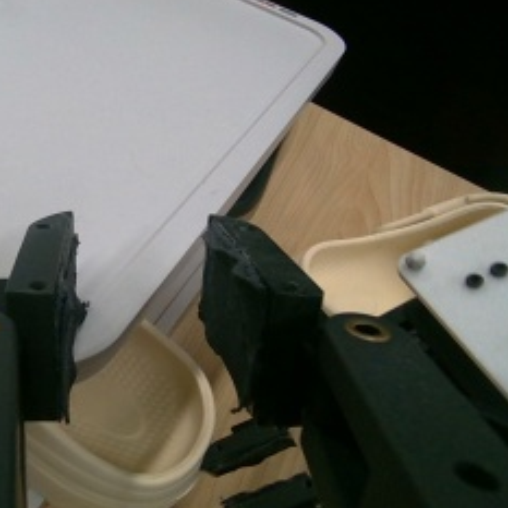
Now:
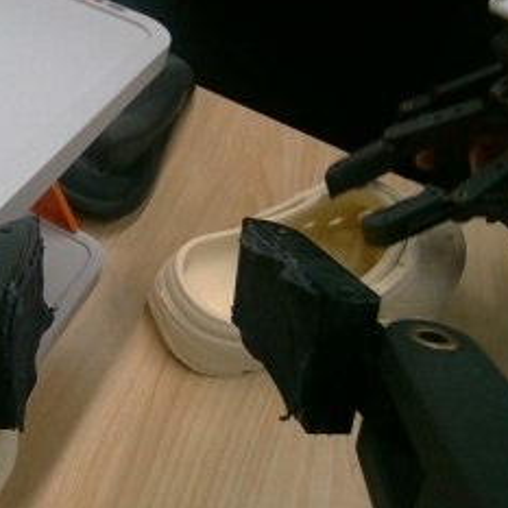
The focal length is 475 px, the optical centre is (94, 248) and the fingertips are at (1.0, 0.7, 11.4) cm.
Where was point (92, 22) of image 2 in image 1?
[266, 26]
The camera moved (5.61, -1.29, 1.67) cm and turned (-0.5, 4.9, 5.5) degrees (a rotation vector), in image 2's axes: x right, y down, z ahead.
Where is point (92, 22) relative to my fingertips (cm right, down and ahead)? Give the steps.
Match in image 1: (266, 26)
Lens distortion: small
Corrected for the turn = (266, 26) rotated by (0.5, -4.9, -5.5) degrees = (200, 13)
Parallax in x = 200 - 92 = 108 px
Pixels from centre = 200 - 94 = 106 px
Depth = (focal length * move right - pixels from centre * move ahead) / parallax = (475 * 5.61 - 106 * 1.67) / 108 = (2664.75 - 177.02) / 108 = 2487.73 / 108 = 23.0 cm
Right of the camera = (x - centre x) * depth / focal length = (92 - 94) * 23.0 / 475 = -0.1 cm
Down from the camera = (y - centre y) * depth / focal length = (22 - 248) * 23.0 / 475 = -10.9 cm
Offset = (right, down, depth) - fingertips = (-0.1, -10.9, 23.0) - (1.0, 0.7, 11.4) = (-1.1, -11.6, 11.6) cm
If I closed now, would that point be between the fingertips? no
